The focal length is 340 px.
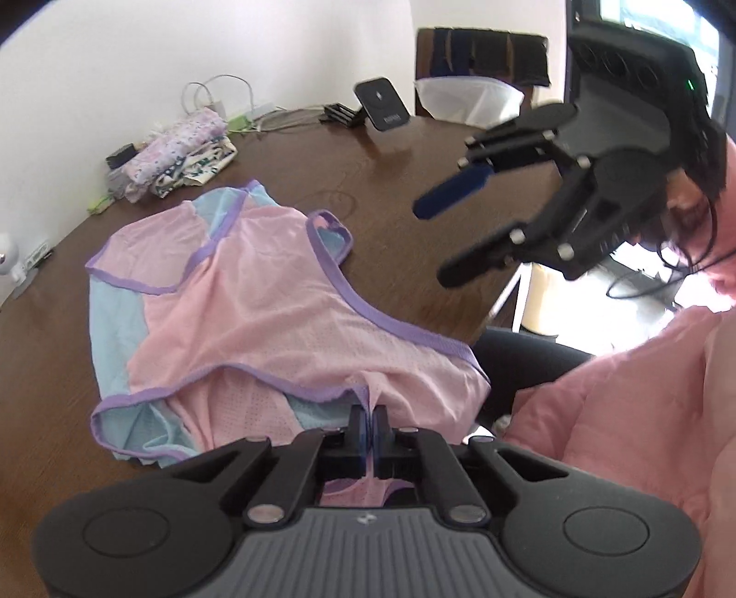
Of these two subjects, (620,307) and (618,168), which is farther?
(620,307)

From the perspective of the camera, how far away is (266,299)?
25.3cm

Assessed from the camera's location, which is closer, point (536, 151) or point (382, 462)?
point (382, 462)

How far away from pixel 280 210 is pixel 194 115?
38.2cm

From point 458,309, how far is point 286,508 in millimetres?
197

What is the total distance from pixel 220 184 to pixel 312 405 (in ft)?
1.343

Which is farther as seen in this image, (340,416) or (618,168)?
(340,416)

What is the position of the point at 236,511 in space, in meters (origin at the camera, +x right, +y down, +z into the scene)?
(-0.029, 0.040, 0.065)

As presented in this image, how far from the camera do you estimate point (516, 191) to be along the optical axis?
0.329m

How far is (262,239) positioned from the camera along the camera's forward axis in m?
0.310

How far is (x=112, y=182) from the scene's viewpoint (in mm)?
517

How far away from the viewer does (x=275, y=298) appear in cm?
25.2

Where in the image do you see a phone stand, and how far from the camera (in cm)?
(382,104), 42.0 cm

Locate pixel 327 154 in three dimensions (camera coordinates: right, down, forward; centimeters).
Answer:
(-5.8, -26.0, 44.9)

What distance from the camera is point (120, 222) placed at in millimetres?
453

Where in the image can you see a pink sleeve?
(429,376)

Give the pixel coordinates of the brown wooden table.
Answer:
[414,193]

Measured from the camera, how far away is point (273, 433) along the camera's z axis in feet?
0.614

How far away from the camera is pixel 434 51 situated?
0.746 m

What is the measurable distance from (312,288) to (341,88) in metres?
0.998
